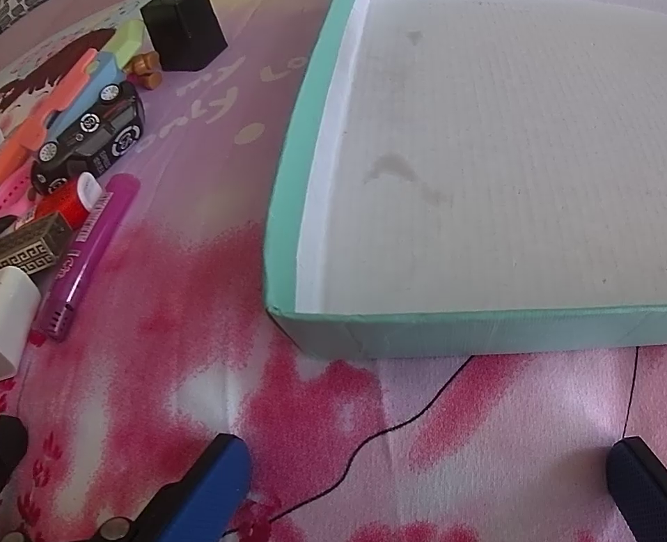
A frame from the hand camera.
The distance between the lens and the teal tray at (626, 326) is 8.3 cm.
The spot at pixel (402, 357) appears at a camera distance of 10.9 cm.
From where the picture was taken, the spot at pixel (230, 195) is about 16.2 cm away.
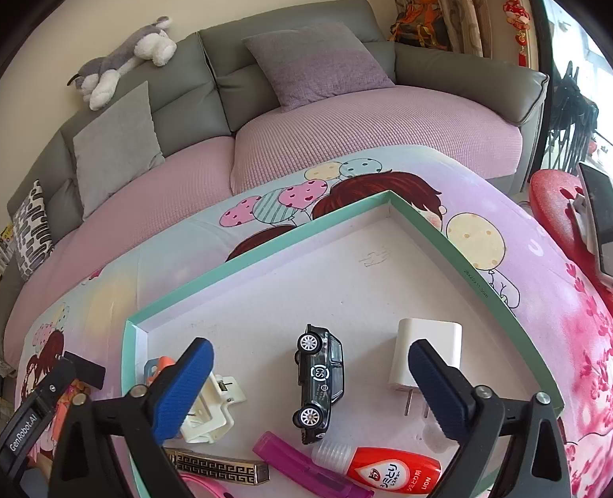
The distance between the lens and the shallow teal-rimmed cardboard tray at (419, 224) is 18.8 cm.
The spot at pixel (260, 336) appears at a camera distance of 17.8 cm.
From where the picture was taken, the spot at pixel (130, 261) is about 31.5 cm away.
